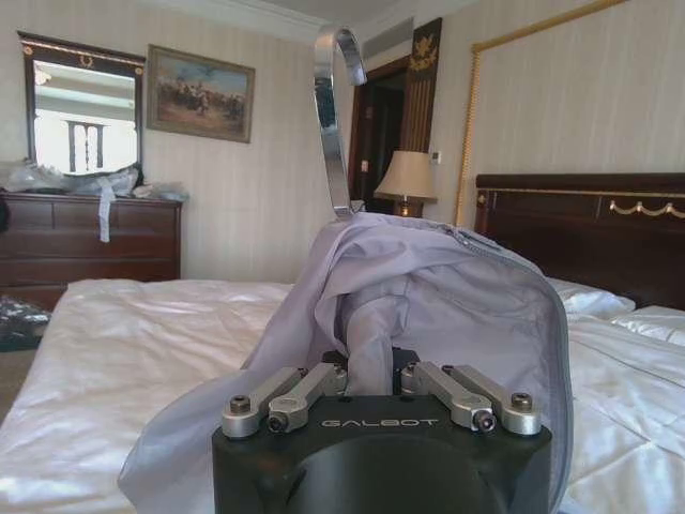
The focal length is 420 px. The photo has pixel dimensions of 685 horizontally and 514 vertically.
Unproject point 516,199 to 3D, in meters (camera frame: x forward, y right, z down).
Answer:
(2.338, 0.956, -0.350)

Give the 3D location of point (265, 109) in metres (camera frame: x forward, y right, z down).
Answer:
(3.672, -0.686, -1.336)

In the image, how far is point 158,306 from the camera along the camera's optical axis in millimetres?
1362

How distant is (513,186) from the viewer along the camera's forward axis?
235.1 cm

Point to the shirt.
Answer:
(428, 301)

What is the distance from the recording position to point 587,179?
1979mm

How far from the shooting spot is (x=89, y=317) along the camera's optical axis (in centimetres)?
118.6

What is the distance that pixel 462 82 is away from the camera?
9.052 ft

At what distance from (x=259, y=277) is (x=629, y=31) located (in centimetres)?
313.6

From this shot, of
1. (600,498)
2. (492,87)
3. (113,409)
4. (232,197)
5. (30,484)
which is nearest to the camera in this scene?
(30,484)

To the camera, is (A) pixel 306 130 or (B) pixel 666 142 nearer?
(B) pixel 666 142

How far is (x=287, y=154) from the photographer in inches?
150.91

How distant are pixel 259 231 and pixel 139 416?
3.219 meters

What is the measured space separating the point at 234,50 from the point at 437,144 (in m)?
1.868

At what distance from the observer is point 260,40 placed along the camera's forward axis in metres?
3.545

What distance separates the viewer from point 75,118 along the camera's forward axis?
117.54 inches

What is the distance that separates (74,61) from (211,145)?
1065 millimetres

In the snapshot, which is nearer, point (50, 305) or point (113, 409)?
point (113, 409)
